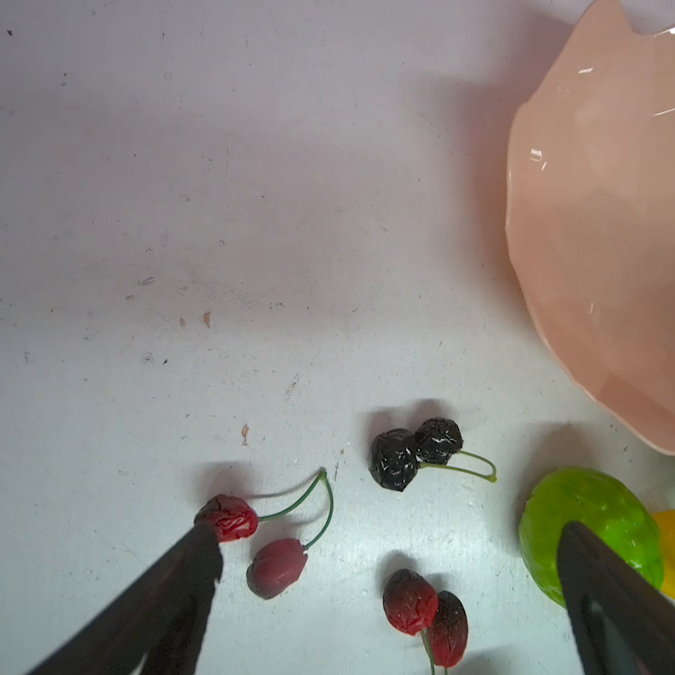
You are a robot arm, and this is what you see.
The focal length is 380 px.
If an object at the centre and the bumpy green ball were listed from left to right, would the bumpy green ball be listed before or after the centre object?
after
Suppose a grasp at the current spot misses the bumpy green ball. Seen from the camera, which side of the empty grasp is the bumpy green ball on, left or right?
right
